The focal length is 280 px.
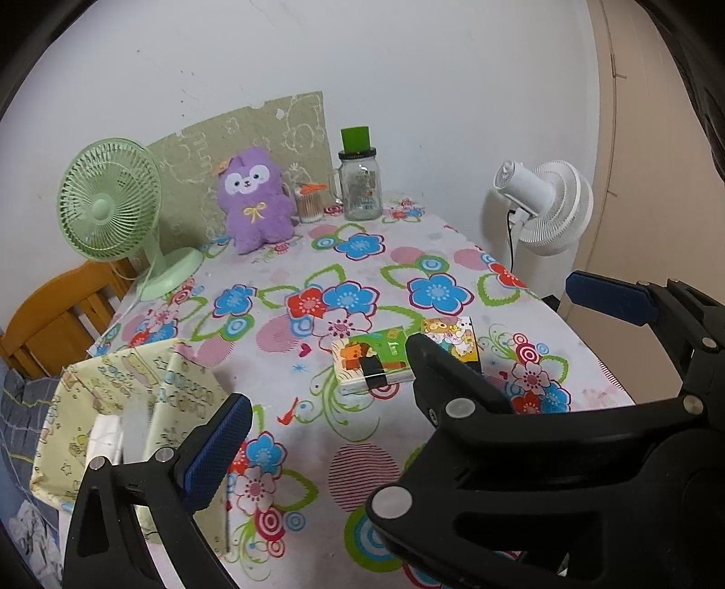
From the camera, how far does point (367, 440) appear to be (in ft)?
0.70

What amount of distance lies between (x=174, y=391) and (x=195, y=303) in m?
0.29

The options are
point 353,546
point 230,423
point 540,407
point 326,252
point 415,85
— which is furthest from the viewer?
point 415,85

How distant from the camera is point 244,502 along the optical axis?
175 millimetres

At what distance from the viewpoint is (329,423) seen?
0.750 feet

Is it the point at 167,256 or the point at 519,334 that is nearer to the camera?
the point at 519,334

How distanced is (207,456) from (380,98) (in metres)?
0.70

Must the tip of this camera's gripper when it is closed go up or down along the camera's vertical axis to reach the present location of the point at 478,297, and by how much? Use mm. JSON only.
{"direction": "up", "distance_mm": 59}

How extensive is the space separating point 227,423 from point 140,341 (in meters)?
0.40

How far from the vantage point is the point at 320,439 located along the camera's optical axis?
0.22m

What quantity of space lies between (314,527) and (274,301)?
28.5 centimetres

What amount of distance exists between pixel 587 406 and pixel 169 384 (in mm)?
354

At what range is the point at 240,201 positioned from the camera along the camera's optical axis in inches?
17.82

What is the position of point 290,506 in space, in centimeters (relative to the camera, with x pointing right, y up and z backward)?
(-5.7, -14.6, -17.3)

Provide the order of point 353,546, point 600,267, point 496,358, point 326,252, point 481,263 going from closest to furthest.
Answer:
1. point 353,546
2. point 496,358
3. point 481,263
4. point 326,252
5. point 600,267

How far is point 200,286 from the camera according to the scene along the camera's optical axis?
43.0 centimetres

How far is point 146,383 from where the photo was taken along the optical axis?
19.7cm

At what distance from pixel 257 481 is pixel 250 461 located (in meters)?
0.02

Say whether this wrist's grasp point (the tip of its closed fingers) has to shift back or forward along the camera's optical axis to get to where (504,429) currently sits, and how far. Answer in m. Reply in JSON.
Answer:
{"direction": "back", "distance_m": 0.077}

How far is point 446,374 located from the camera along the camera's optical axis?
8.0 centimetres

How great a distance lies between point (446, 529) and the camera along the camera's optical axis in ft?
0.13

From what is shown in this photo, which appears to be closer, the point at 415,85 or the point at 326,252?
the point at 326,252

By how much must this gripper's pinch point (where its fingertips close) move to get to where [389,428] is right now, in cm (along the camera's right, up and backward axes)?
(2.0, -5.9, -8.9)

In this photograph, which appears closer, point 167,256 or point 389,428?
point 389,428

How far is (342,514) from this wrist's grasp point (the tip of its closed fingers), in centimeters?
11.8

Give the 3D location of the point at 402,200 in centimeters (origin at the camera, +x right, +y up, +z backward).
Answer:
(8.7, 27.2, -60.7)

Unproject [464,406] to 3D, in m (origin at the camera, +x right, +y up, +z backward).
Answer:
(0.024, -0.022, -0.063)
